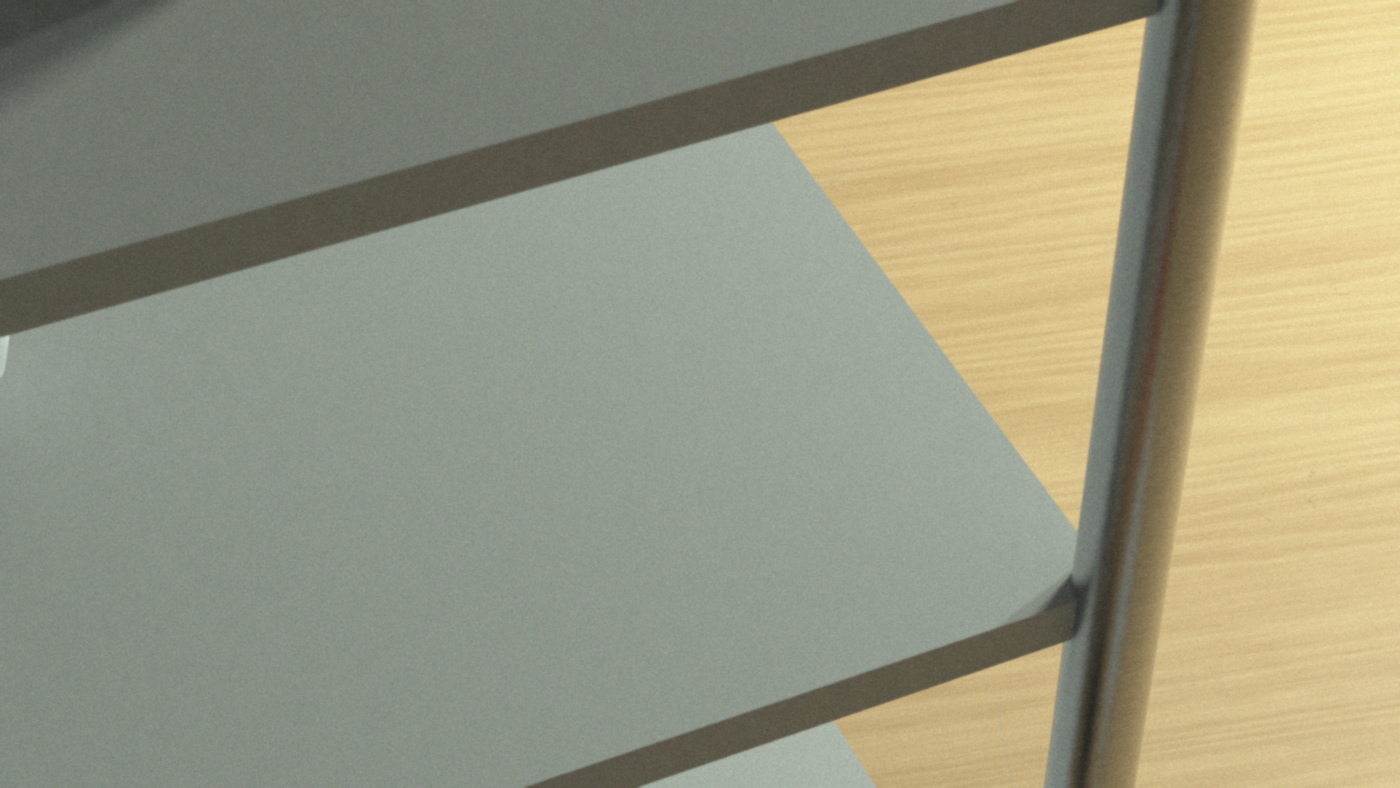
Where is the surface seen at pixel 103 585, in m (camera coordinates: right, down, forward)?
(-0.105, 0.034, 0.621)

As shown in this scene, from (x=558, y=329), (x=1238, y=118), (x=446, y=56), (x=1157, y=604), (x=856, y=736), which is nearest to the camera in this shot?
(x=446, y=56)

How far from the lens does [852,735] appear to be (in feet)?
3.216

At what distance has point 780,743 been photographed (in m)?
0.781

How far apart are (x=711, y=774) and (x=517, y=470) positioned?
0.498ft

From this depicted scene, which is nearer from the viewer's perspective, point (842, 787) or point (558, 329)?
point (558, 329)

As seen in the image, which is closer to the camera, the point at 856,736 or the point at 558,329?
the point at 558,329

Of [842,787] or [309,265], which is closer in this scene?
[309,265]

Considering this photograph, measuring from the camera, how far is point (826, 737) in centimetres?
78.3

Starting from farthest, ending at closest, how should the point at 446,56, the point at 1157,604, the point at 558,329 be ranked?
the point at 558,329 > the point at 1157,604 > the point at 446,56

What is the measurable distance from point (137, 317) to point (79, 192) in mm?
189

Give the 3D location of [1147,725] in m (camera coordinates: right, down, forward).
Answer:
(0.124, 0.092, 0.985)

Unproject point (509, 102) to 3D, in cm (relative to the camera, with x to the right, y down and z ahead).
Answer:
(-2.7, -4.1, 50.0)

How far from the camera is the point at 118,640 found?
2.008 ft

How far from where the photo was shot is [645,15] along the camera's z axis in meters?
0.515

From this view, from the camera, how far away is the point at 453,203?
0.497m

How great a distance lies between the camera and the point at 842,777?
0.774m

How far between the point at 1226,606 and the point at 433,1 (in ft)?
1.802

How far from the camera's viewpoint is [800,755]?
2.555ft

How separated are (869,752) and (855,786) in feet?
0.669

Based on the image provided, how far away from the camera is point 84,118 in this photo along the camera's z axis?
1.627 ft

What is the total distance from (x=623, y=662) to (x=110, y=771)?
89 millimetres

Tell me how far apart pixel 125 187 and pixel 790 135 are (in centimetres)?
69.5
